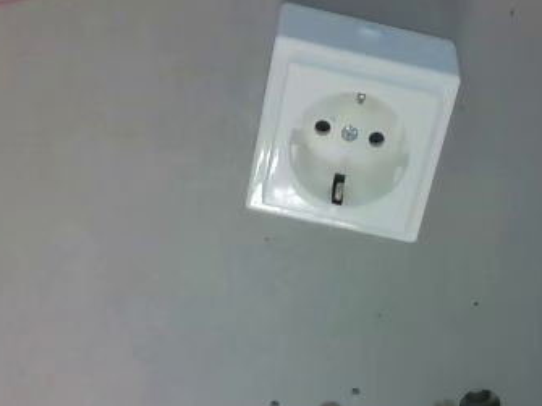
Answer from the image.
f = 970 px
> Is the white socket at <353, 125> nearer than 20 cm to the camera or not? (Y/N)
N
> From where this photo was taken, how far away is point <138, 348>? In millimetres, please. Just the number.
422
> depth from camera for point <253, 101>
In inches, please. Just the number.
14.7
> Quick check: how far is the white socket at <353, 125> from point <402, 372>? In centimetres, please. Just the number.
13.1
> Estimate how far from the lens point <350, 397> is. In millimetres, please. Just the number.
423
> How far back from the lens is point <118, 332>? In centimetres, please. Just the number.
42.0
